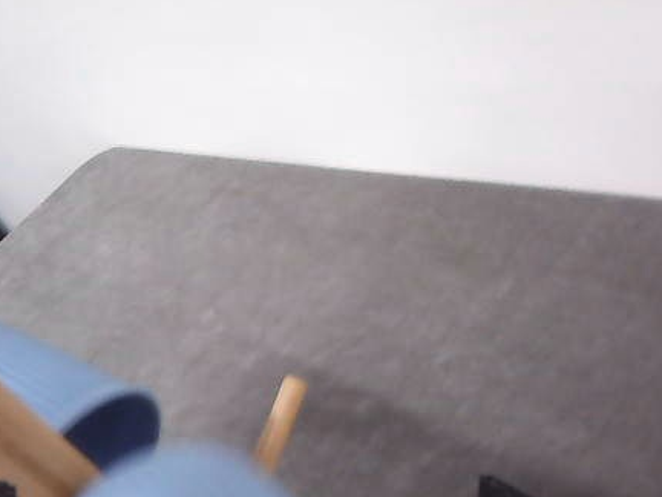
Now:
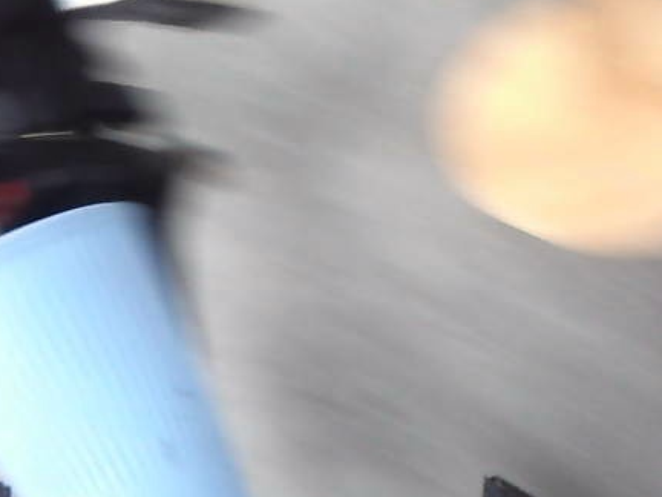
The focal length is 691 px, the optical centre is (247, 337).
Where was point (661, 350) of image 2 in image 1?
out of view
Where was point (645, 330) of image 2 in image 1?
out of view
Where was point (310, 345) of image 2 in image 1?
out of view
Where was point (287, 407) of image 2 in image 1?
out of view
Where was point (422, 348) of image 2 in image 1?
out of view
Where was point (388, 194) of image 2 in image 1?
out of view
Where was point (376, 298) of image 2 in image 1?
out of view
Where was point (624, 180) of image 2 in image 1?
out of view
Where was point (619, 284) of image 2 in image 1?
out of view
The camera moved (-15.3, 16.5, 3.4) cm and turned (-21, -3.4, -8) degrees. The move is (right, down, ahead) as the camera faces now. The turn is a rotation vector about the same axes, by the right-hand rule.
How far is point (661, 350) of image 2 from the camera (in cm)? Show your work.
In image 1: out of view, so can't triangulate
Depth ~ 30.6 cm
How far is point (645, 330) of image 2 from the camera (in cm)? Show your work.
In image 1: out of view, so can't triangulate
Depth ~ 31.2 cm
